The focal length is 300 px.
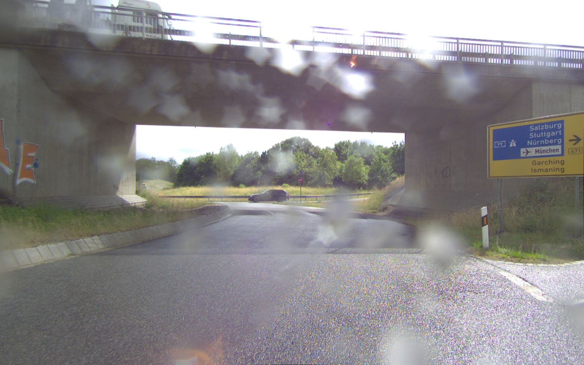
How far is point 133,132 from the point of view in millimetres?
21394

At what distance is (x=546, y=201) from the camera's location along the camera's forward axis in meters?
11.7

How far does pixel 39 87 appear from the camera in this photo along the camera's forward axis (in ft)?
38.1

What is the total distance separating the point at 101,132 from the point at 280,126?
11.1 metres

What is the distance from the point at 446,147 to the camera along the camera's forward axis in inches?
771

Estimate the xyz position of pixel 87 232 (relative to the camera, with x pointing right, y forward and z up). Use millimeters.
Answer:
(-4762, 6896, -1061)

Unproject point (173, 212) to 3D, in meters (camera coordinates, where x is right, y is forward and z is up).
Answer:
(-4.42, 10.94, -0.97)

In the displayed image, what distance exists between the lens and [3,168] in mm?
10326

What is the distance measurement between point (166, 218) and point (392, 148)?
236 ft

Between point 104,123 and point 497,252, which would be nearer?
point 497,252

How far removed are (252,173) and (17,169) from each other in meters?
62.3

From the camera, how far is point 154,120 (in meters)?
19.4

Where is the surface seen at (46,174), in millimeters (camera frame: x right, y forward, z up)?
(-10075, 12160, 416)

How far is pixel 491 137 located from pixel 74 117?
57.9ft

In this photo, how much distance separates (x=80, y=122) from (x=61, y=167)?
258cm

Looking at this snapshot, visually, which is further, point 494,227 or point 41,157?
point 41,157

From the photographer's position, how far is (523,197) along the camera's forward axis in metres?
11.8

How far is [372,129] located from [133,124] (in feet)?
57.2

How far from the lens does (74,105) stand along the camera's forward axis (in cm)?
1412

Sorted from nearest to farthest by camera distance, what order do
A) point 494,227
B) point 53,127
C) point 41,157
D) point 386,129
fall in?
point 494,227 < point 41,157 < point 53,127 < point 386,129

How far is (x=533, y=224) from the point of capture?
1060 centimetres

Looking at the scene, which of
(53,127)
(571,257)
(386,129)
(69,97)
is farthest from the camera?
(386,129)

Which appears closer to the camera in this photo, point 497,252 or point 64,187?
point 497,252
